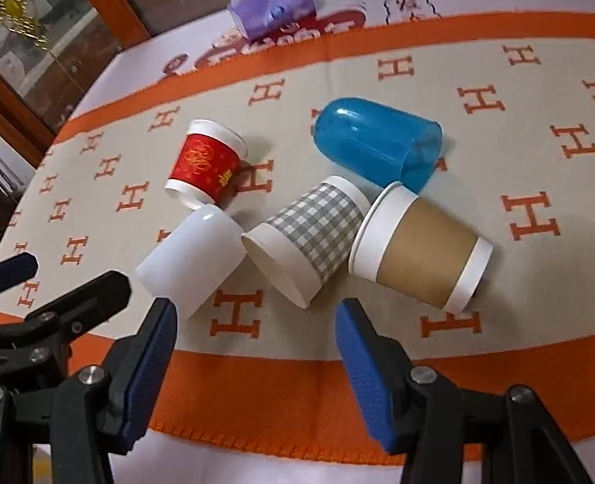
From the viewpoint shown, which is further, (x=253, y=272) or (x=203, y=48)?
(x=203, y=48)

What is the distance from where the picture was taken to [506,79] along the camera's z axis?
324 millimetres

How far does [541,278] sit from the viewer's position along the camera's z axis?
0.225 metres

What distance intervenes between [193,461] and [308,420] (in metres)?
0.100

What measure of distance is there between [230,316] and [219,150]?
0.516 feet

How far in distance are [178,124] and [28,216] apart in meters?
0.337

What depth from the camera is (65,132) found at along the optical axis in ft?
2.016

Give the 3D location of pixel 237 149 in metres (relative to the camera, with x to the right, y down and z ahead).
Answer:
(-0.059, -0.092, 0.344)

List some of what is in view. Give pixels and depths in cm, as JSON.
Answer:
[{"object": "red paper cup", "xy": [205, 164], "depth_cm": 32.6}, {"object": "purple tissue pack", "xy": [271, 6], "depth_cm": 49.7}, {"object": "white plastic cup", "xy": [193, 262], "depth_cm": 27.6}, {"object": "brown paper cup", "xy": [419, 256], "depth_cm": 21.2}, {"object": "blue plastic cup", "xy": [377, 143], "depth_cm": 27.0}, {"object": "grey checked paper cup", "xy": [303, 238], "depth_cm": 23.7}]

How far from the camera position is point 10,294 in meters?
0.411

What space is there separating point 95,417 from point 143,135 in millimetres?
503

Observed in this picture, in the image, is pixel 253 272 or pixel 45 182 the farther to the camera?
pixel 45 182

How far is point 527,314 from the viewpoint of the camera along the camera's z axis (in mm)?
218

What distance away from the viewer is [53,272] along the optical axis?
0.398 m

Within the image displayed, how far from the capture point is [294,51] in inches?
18.60

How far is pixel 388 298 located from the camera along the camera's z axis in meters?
0.262

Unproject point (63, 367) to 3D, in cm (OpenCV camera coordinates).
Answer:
(-7.5, 4.4, 9.4)

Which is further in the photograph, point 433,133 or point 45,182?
point 45,182
